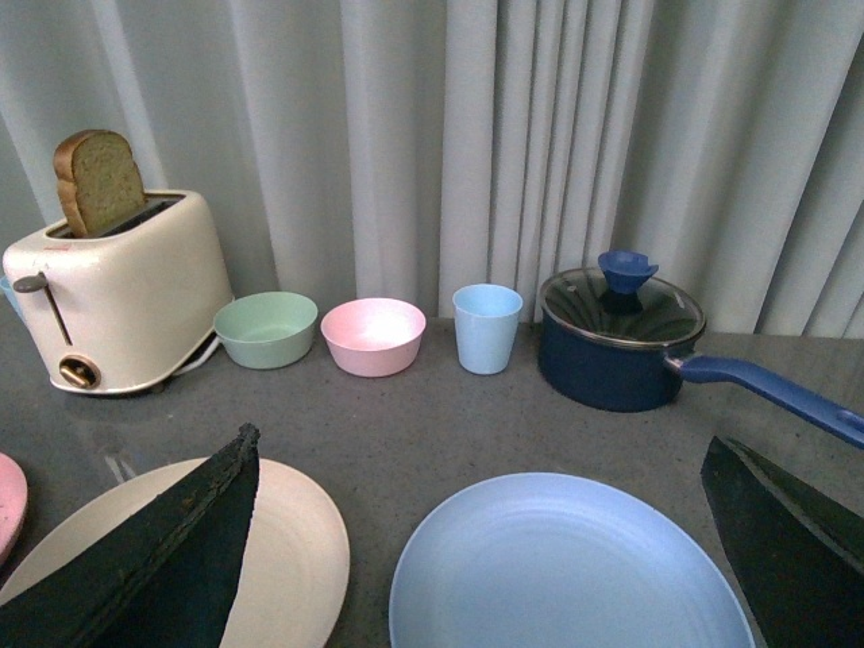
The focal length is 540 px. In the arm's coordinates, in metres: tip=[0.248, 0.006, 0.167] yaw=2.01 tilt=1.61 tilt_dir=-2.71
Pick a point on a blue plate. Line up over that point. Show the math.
Blue plate: pixel (567, 567)
Where the gripper would land: below the picture
Gap right in the picture ~ 0.081 m
Gap up in the picture ~ 0.183 m
Picture right, in the arm's axes = (cos(yaw), sin(yaw)) = (cos(2.01), sin(2.01)) = (-0.425, 0.905)
Picture up, in the arm's axes = (-sin(yaw), cos(yaw)) = (-0.905, -0.425)
Move = gap right * picture right + gap up * picture up = 0.081 * (-0.425, 0.905) + 0.183 * (-0.905, -0.425) = (-0.200, -0.004) m
New position = tip + move = (0.248, 0.006) + (-0.200, -0.004) = (0.048, 0.002) m
Length of the move = sqrt((-0.200)**2 + (-0.004)**2) = 0.200 m
Lined up before moving (within 0.02 m)? 0.200 >= 0.02, so no
